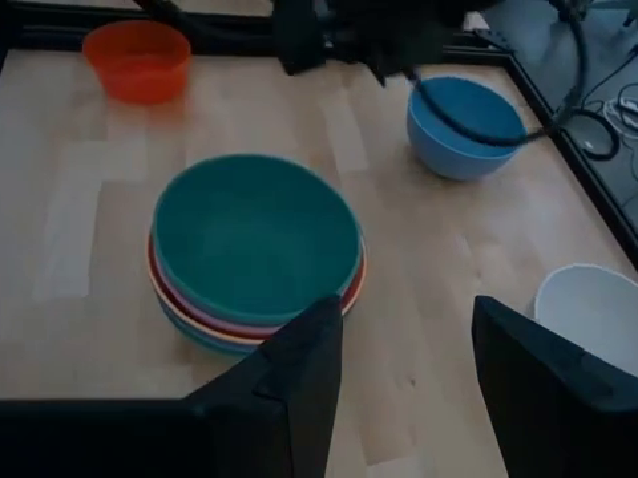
<question>Let me check the distance from pixel 628,150 to pixel 249,177. Answer in centimeters. Roughly is fine.</question>
<answer>215 cm</answer>
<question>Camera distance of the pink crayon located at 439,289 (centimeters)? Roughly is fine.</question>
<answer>Pink crayon not found</answer>
<question>I want to know how far pixel 379,458 is from the camera. Answer in centimeters. Roughly is fine.</question>
<answer>35 cm</answer>
